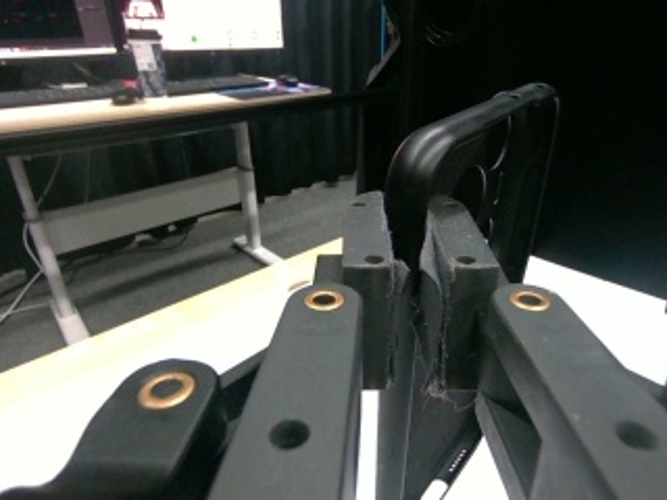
more distant: the surface at (17, 257) or the surface at (547, 371): The surface at (17, 257).
the surface at (238, 263) range from camera: 6.5 ft.
the surface at (338, 36) distance from viewpoint: 7.8 ft.
direct distance the surface at (17, 257)–the surface at (338, 36): 5.9 ft.
the surface at (15, 307) z distance from camera: 5.8 ft.
the surface at (547, 371) / the surface at (53, 271) distance: 5.8 ft.
